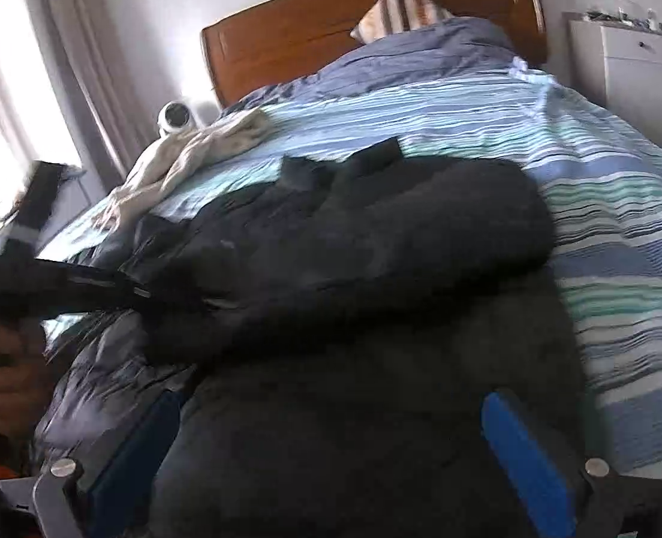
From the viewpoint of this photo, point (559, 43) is one hundred forty-two centimetres away.
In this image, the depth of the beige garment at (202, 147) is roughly ninety-three centimetres.
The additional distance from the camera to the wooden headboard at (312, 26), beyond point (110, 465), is one hundred fifty-four centimetres.
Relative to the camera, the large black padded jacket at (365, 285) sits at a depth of twenty-seven centimetres.
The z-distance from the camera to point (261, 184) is sixty-four centimetres.
